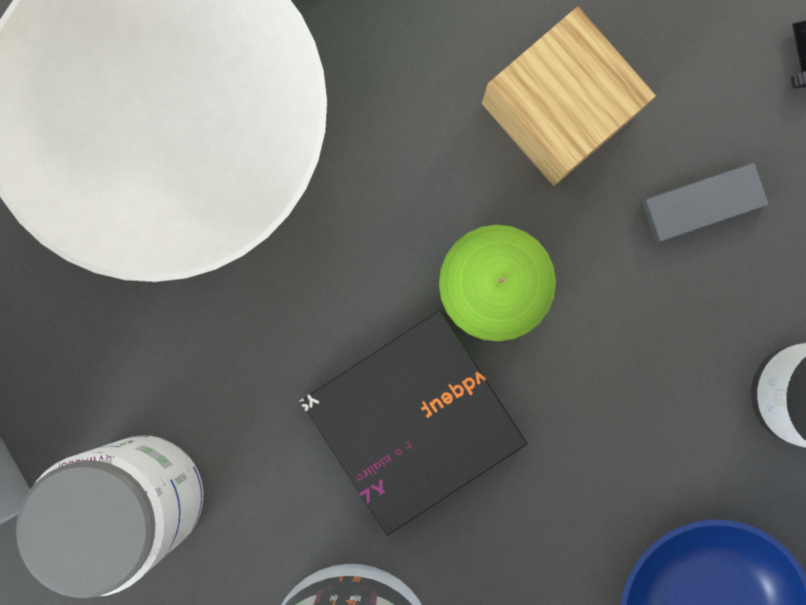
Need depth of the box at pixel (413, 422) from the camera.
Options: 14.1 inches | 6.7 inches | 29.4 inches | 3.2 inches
29.4 inches
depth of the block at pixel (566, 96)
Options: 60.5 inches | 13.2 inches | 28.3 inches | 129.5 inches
28.3 inches
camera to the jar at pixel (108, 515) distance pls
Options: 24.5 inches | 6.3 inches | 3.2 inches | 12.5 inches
24.5 inches
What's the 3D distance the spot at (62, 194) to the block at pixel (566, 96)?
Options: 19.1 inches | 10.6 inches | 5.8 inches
10.6 inches
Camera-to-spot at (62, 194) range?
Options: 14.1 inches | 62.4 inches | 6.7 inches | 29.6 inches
29.6 inches
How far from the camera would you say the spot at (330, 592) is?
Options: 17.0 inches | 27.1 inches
27.1 inches
